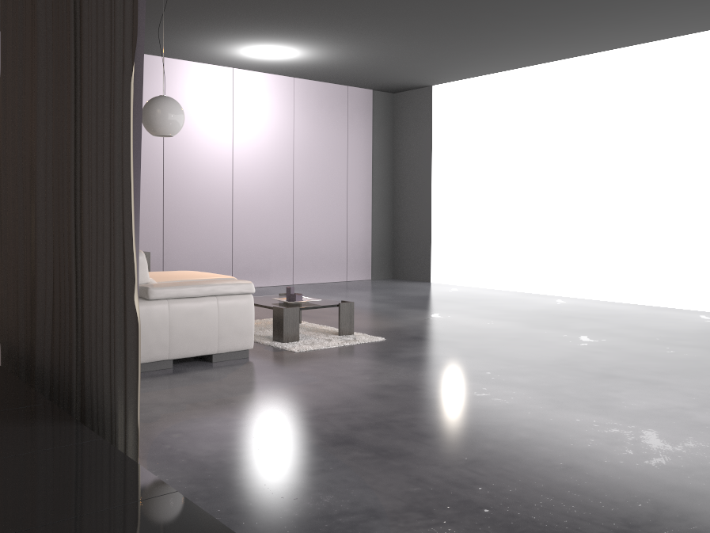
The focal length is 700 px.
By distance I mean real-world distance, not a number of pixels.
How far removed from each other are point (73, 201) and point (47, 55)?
0.75 m

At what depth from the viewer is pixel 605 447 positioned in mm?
3071

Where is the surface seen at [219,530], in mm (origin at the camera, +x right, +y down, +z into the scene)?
(-292, 566, 1536)

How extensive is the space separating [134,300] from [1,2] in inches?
90.1

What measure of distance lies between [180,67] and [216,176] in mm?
1470

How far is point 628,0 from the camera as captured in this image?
6.40 meters

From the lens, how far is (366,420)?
3416mm

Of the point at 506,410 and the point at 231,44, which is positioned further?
the point at 231,44

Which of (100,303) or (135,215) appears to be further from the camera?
(135,215)

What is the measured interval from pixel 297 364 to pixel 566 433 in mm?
1967

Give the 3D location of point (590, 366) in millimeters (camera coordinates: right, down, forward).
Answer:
(1563, 660, 4736)

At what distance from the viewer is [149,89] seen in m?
8.63

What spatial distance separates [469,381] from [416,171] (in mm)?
7005

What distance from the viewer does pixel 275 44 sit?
8.07 meters

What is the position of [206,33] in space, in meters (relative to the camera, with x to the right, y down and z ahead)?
(-1.64, -2.57, 7.58)

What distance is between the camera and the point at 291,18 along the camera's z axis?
7.00m

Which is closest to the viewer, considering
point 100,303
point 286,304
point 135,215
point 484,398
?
point 100,303

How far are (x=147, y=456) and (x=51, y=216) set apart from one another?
1.12 meters

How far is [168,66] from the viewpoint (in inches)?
345

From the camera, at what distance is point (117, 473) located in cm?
186

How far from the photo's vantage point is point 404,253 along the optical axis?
36.8 ft

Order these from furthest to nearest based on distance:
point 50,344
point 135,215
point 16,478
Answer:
point 50,344, point 135,215, point 16,478
